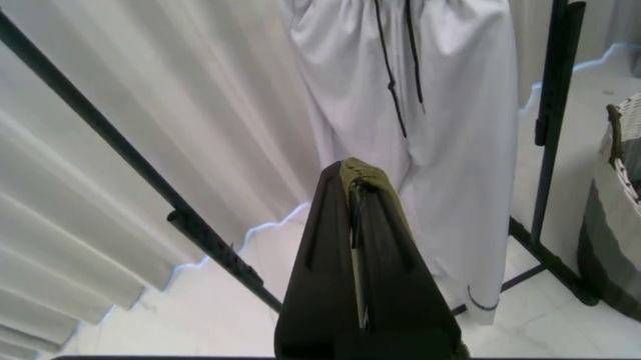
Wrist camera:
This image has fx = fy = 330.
[request] Find the distance between the point at x=137, y=345 and the camera. Answer in a sentence.
[reply] Along the camera's viewing axis, the point at x=137, y=345 is 50 inches out.
[request] Estimate depth: the point at x=26, y=211. Answer in a sentence.
[reply] The distance between the lens and the point at x=26, y=211 is 41 inches.
[request] Figure out whether the point at x=609, y=320 or the point at x=251, y=149 is nearer the camera. Answer in a sentence.
[reply] The nearer to the camera, of the point at x=251, y=149 and the point at x=609, y=320, is the point at x=609, y=320.
[request] If you measured from the camera, would the point at x=34, y=319 or the point at x=292, y=78 be closer? Answer in a sentence.
[reply] From the camera's viewpoint, the closer of the point at x=34, y=319 and the point at x=292, y=78 is the point at x=292, y=78.
